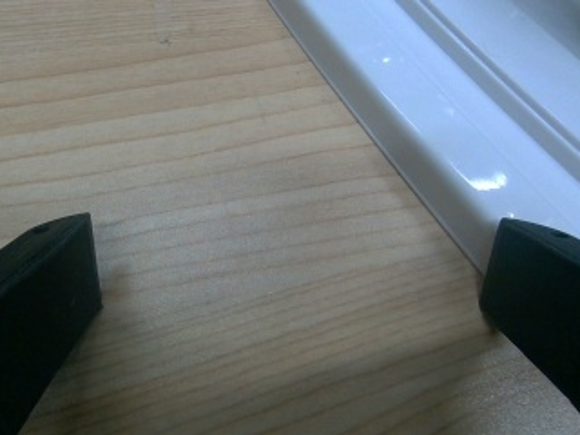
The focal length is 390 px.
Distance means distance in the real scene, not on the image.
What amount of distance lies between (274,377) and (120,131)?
8.2 centimetres

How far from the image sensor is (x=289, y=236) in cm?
10.5

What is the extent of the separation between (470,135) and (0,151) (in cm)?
13.8

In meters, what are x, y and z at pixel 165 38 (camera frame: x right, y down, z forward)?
(-0.043, -0.061, 0.131)

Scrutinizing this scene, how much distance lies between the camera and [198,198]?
0.108m

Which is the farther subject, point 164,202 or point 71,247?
point 164,202

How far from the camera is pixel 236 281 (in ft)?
0.325

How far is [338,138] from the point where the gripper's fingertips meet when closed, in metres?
0.035

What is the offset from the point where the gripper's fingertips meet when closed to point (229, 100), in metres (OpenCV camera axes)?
(-0.018, -0.044, 0.008)

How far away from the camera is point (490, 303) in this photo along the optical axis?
9.6 centimetres

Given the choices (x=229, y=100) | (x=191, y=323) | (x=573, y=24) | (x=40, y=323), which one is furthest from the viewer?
(x=573, y=24)

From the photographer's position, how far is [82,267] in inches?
2.95

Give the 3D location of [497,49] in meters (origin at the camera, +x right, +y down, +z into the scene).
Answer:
(0.070, -0.057, 0.139)

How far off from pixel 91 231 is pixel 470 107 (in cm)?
11.3

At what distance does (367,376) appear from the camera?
0.305 feet

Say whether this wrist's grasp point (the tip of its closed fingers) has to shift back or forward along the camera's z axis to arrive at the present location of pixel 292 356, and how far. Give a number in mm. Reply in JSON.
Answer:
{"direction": "back", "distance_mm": 21}

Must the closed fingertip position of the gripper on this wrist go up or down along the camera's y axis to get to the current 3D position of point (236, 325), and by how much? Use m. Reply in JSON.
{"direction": "down", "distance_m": 0.019}

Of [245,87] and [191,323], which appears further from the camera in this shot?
[245,87]

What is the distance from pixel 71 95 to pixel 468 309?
0.130 meters

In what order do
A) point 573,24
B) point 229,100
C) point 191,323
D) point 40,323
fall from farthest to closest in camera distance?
point 573,24 → point 229,100 → point 191,323 → point 40,323

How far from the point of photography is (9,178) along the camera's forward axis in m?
0.105

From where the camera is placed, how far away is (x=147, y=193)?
0.351 ft

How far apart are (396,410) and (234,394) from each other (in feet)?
0.120

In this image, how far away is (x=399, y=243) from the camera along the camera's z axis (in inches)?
4.23

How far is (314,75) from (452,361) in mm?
92

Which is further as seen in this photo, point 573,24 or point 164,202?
point 573,24

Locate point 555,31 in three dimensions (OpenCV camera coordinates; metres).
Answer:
(0.092, -0.065, 0.145)
